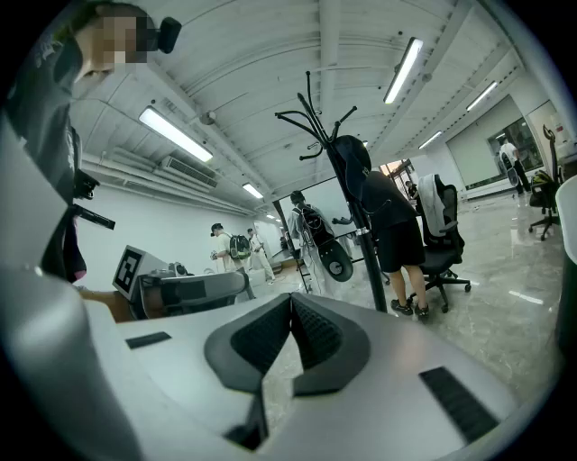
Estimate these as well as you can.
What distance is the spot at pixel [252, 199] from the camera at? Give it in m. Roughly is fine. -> Approximately 4.9m
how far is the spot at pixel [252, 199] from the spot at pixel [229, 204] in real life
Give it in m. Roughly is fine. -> Approximately 1.1m
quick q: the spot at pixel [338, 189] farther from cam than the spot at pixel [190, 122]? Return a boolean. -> True
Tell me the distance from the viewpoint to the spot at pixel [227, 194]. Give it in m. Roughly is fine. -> Approximately 3.9m
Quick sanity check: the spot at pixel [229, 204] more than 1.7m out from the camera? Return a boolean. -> True
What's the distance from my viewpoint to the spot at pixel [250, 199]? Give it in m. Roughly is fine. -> Approximately 4.8m
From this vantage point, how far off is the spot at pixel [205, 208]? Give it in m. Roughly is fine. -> Approximately 3.4m
